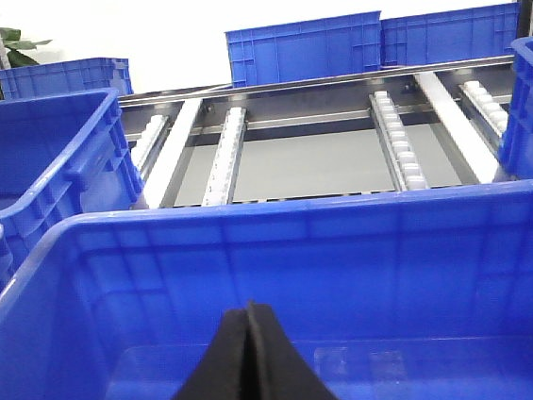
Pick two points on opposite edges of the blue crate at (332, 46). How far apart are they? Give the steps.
Physical size: about 42.8 cm
Edges: (230, 60), (379, 40)
Apparent size = sqrt((379 - 230)^2 + (60 - 40)^2) = 150 px
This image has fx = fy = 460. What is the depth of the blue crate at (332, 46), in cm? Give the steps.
Distance from the camera = focal length * physical size / apparent size = 460 * 42.8 / 150 = 131.3 cm
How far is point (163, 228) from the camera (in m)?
0.387
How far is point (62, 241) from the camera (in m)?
0.387
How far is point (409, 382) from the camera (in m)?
0.406
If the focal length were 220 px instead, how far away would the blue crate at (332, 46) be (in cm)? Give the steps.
Distance from the camera = focal length * physical size / apparent size = 220 * 42.8 / 150 = 62.8 cm
